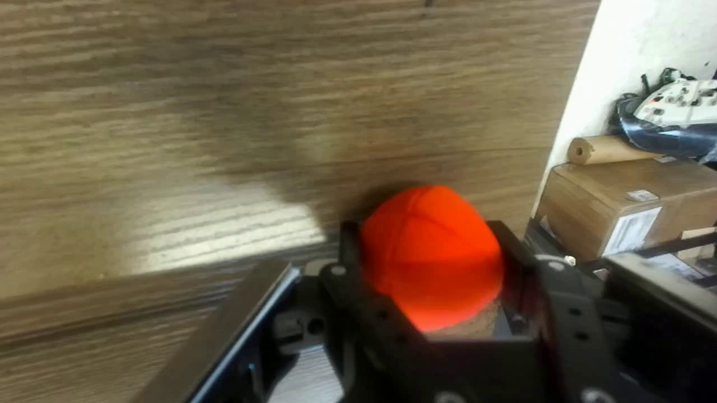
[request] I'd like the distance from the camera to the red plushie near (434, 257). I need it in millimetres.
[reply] 133
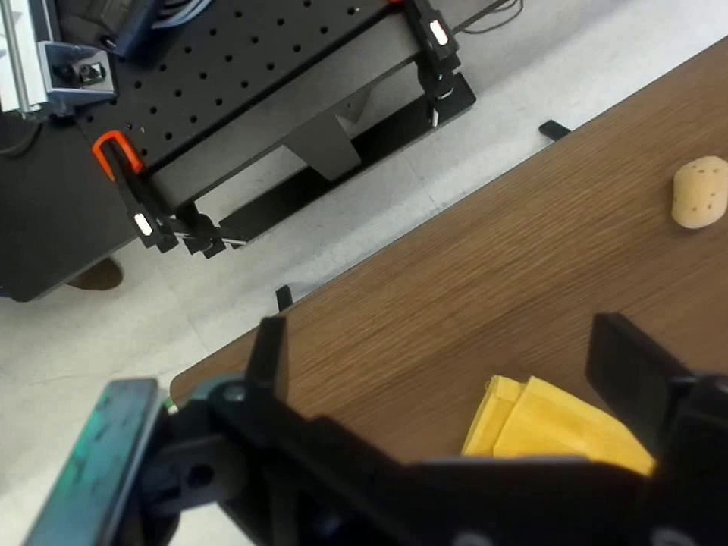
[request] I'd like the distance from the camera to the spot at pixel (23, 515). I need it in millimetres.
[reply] 1357
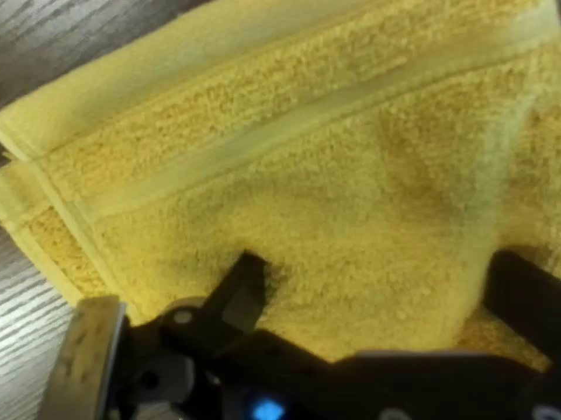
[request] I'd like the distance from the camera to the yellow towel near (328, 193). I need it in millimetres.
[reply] 132
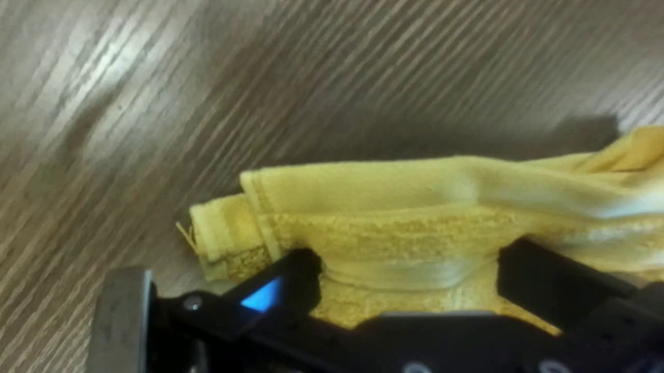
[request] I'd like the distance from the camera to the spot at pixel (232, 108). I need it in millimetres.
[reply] 122
